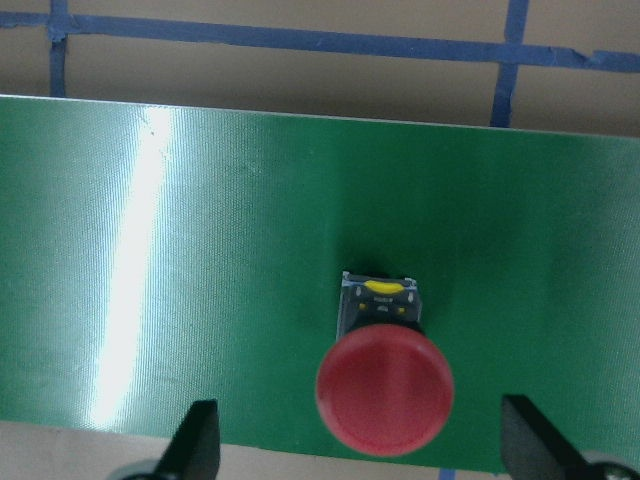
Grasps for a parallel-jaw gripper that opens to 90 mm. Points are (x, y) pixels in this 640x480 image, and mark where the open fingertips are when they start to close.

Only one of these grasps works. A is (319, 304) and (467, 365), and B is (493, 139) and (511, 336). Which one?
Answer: A

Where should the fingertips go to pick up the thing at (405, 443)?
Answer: [[292, 368], [470, 349]]

